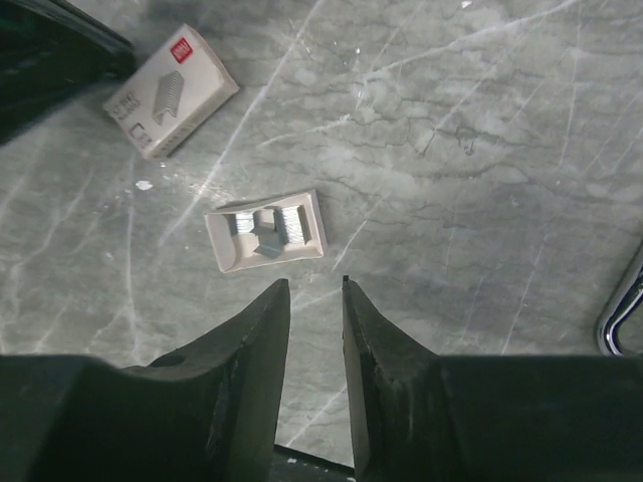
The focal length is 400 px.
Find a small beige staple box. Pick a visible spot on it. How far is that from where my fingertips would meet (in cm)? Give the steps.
Where the fingertips would meet: pixel (314, 288), depth ≈ 14.9 cm
Small beige staple box: pixel (184, 82), depth ≈ 16.8 cm
Ahead = object depth - fingertip depth = 16.8 - 14.9 = 1.9 cm
Right of the fingertips ≈ -5.6 cm
Down from the fingertips ≈ -8.5 cm
Straight-line distance = sqrt(ahead^2 + right^2 + down^2) = sqrt(1.9^2 + (-5.6)^2 + (-8.5)^2) = 10.4 cm
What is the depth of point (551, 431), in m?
0.030
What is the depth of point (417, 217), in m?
0.191
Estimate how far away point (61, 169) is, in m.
0.204
